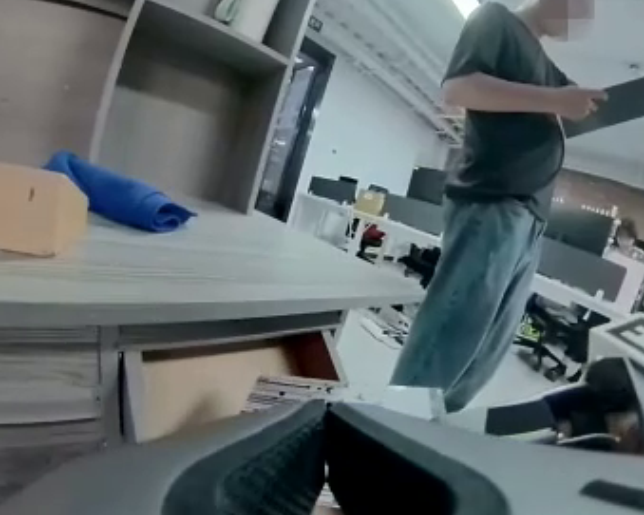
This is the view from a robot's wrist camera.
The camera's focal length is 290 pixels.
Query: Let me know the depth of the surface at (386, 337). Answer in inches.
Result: Approximately 75.3 inches.
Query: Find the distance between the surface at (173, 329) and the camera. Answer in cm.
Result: It's about 17.6 centimetres away.
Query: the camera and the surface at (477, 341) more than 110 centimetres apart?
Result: no
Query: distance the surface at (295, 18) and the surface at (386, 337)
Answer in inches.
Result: 72.7 inches
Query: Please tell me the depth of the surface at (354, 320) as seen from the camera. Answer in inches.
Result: That's 82.0 inches.
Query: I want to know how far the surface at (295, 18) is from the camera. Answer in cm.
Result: Looks like 42.9 centimetres.
